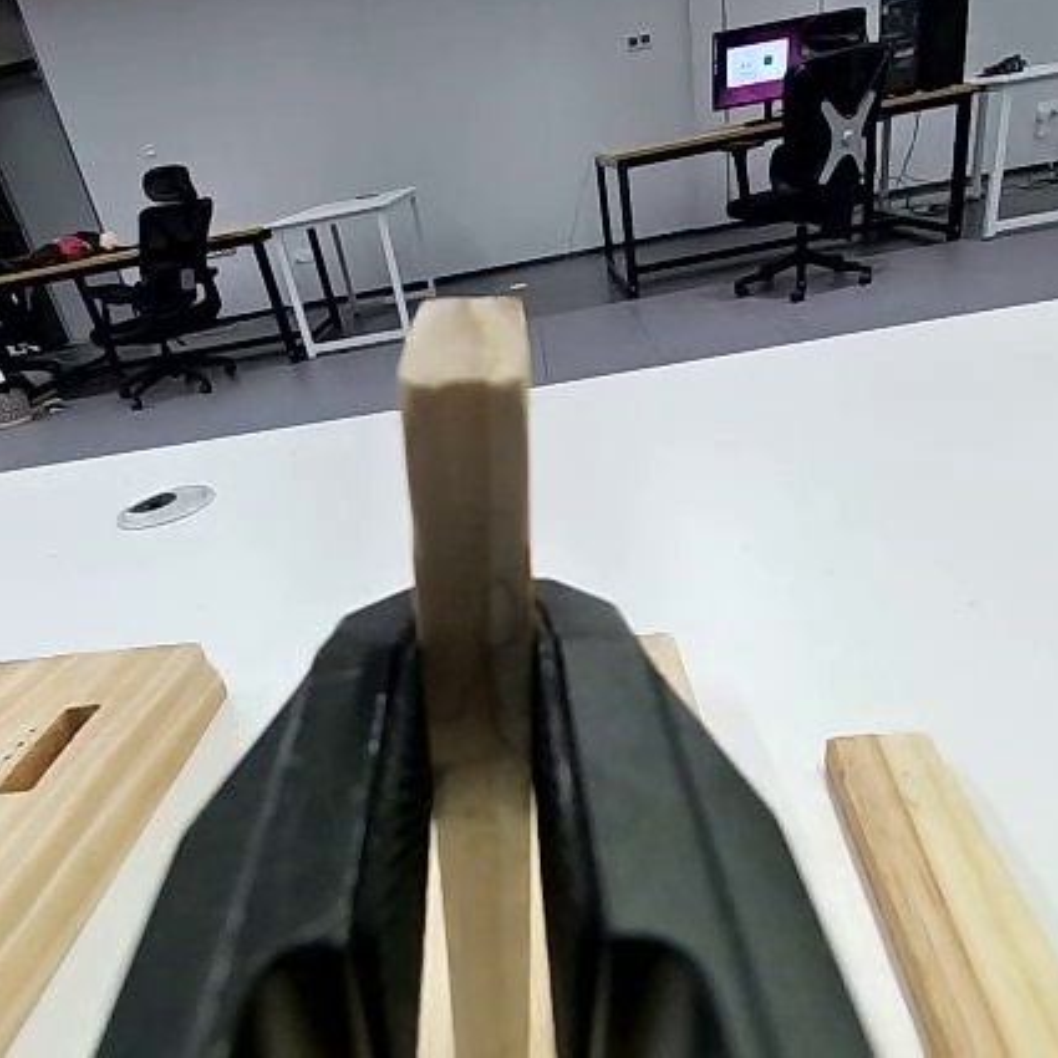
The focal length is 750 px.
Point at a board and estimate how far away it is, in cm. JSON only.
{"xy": [989, 984], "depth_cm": 13.6}
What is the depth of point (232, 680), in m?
0.270
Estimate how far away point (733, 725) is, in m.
0.214
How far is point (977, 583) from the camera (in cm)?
25.4
